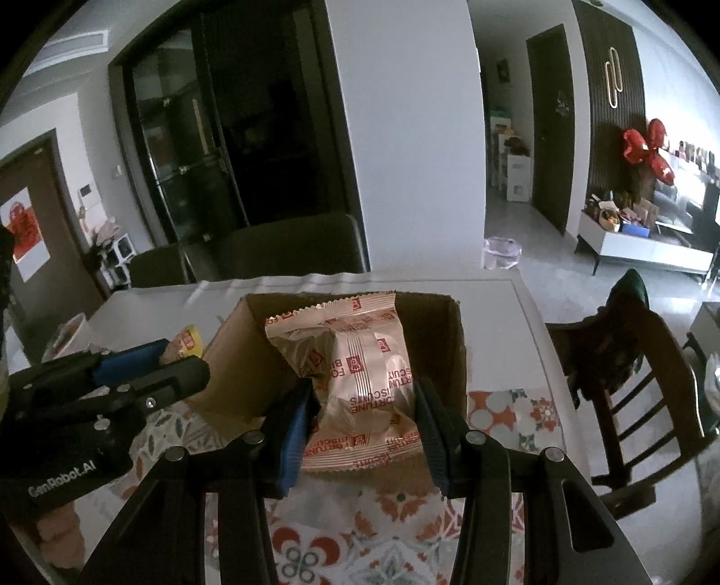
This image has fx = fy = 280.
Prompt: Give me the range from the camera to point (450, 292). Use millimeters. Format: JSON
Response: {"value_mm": 499}

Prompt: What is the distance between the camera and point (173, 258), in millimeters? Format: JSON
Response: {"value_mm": 717}

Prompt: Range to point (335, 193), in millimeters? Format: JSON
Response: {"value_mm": 1379}

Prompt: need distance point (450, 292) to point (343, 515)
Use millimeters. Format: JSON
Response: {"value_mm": 408}

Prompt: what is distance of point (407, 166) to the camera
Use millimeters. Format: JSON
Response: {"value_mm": 1110}

